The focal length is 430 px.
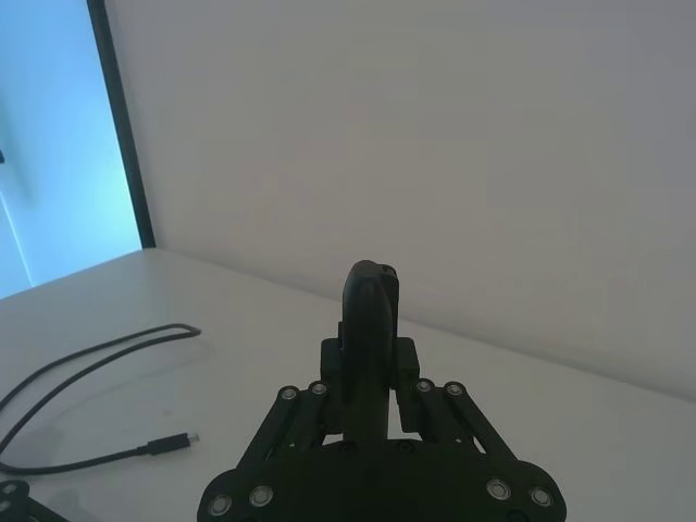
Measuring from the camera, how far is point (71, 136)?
37.18 inches

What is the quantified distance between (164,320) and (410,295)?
0.973 feet

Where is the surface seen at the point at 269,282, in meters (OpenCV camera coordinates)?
(-0.115, 0.030, 0.608)

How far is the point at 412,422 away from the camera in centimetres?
14.4

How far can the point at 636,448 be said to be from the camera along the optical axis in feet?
1.05

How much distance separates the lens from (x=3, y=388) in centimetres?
39.9

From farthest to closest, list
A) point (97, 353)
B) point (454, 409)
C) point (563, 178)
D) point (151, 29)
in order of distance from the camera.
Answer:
point (151, 29) → point (97, 353) → point (563, 178) → point (454, 409)

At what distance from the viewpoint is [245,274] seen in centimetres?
63.4

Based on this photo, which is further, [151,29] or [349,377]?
[151,29]

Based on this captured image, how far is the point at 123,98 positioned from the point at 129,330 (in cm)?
40.8

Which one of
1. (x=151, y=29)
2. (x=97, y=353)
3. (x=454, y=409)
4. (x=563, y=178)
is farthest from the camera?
(x=151, y=29)

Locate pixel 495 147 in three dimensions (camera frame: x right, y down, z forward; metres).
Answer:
(0.137, -0.108, 0.403)

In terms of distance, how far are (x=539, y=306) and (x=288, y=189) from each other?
334 mm

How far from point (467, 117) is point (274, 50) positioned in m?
0.25

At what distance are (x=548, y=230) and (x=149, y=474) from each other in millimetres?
392

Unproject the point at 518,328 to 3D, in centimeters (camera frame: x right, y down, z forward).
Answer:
(18.0, 7.3, 45.5)

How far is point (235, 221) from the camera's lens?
0.64 m

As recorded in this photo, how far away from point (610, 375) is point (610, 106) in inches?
10.03

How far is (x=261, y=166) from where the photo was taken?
0.58 meters

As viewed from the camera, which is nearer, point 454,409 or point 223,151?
point 454,409

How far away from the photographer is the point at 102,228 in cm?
100.6

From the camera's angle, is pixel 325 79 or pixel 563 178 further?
pixel 325 79

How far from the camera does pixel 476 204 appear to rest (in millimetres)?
433
